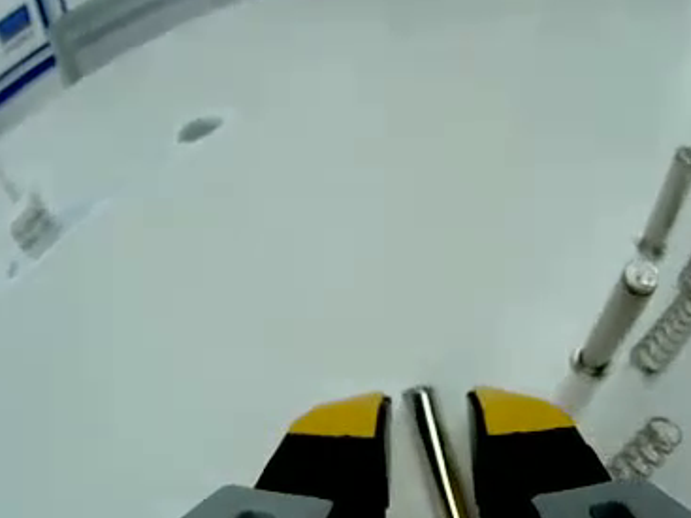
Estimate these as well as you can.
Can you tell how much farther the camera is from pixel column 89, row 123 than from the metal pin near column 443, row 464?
300 mm
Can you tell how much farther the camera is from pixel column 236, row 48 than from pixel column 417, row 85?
172 mm
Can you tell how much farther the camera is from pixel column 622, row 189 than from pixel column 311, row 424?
87 mm
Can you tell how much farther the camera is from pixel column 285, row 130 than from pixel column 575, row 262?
125 mm
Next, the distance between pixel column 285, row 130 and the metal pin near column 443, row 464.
247 mm
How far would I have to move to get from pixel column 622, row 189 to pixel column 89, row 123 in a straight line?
561 mm
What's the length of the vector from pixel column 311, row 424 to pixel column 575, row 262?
138 mm
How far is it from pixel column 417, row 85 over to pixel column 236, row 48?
305 mm
